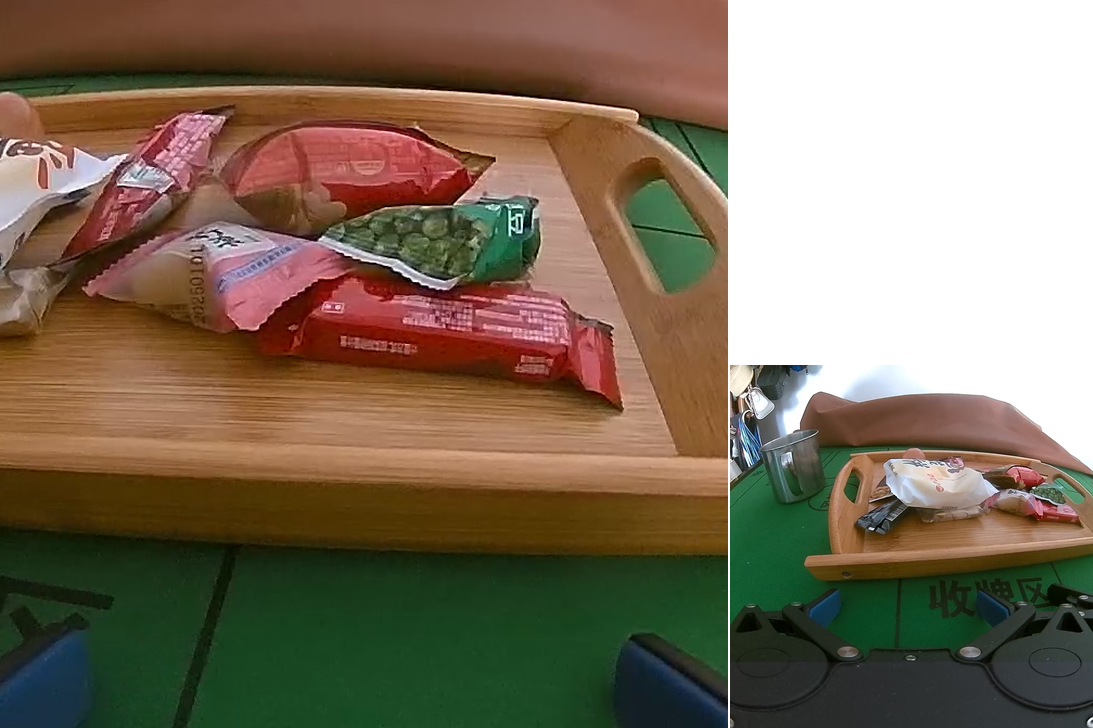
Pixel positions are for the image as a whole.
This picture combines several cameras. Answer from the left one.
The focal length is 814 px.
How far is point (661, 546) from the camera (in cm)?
17.2
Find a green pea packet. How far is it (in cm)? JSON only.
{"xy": [436, 239], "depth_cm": 21.4}
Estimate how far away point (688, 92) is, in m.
0.405
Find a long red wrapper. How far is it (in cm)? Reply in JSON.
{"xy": [447, 326], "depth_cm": 20.5}
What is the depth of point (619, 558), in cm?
17.8
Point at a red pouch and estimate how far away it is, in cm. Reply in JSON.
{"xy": [349, 173], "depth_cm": 23.9}
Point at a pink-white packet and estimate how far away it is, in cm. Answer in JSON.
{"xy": [213, 272], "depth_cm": 20.4}
